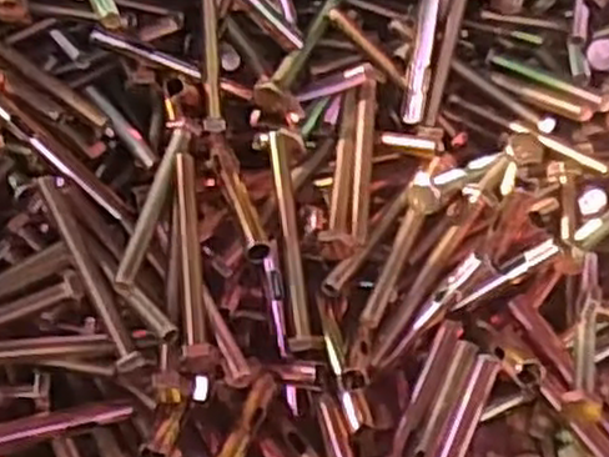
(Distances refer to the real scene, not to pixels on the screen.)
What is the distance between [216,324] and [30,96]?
0.153 meters

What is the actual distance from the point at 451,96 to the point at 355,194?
11.6 centimetres

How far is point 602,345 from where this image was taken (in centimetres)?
43.8

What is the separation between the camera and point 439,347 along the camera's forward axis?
0.425 meters

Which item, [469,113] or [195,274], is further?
[469,113]

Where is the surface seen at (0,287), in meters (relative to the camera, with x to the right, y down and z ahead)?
(-0.134, 0.026, 0.418)

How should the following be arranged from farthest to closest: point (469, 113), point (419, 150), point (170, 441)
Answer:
point (469, 113) → point (419, 150) → point (170, 441)

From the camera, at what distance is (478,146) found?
52.6 cm

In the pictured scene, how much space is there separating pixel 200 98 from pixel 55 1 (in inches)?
3.25

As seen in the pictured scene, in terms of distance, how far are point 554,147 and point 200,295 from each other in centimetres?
21.0

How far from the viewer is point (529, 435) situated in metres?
0.426

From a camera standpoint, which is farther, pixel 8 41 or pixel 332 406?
pixel 8 41

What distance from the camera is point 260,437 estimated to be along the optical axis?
0.405 m

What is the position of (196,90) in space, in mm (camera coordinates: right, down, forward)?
(-54, -69, 474)

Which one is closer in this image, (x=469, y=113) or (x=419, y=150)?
(x=419, y=150)

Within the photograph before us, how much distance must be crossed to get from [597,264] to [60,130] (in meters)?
0.271

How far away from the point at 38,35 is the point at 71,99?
4.6cm

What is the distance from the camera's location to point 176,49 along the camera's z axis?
503mm

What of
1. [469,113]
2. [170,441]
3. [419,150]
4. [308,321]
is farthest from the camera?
[469,113]

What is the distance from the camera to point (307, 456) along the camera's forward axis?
0.399 meters

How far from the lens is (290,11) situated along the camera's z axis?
492 mm

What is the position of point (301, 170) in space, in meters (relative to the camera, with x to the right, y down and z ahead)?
(-0.001, -0.028, 0.459)

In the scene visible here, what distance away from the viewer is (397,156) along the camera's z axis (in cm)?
48.4
